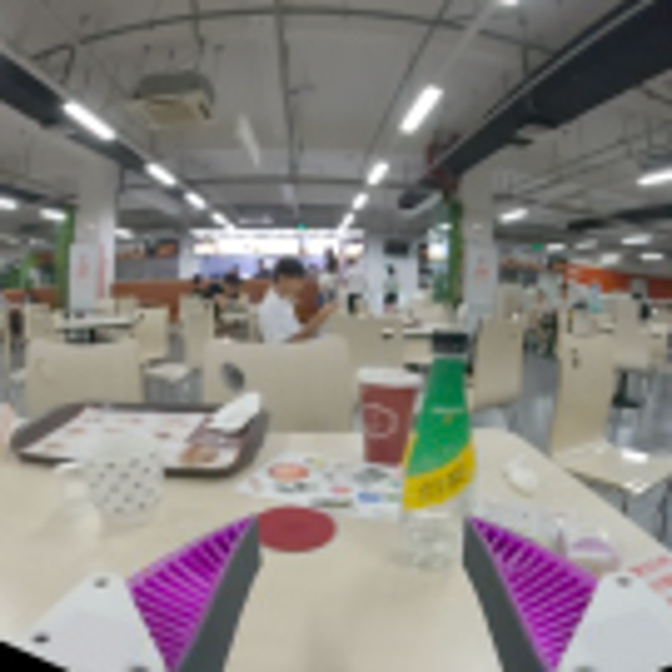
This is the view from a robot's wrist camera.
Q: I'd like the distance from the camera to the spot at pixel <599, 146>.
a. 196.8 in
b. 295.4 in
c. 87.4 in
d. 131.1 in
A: a
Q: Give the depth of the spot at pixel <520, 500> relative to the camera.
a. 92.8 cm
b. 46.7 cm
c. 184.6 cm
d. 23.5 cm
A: b
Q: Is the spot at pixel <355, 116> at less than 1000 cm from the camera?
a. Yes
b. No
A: a
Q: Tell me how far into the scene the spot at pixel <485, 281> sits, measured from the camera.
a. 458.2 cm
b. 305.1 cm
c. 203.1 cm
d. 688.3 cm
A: d
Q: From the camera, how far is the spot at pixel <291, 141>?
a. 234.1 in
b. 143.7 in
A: a
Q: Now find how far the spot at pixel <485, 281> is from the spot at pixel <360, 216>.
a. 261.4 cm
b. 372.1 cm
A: a
